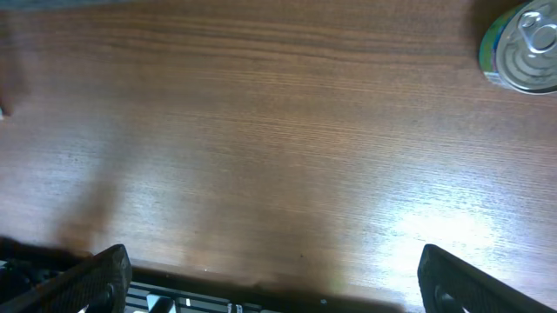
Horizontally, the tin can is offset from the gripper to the right.
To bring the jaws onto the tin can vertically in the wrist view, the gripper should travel 0.060 m up.
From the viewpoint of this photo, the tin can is 0.224 m away.
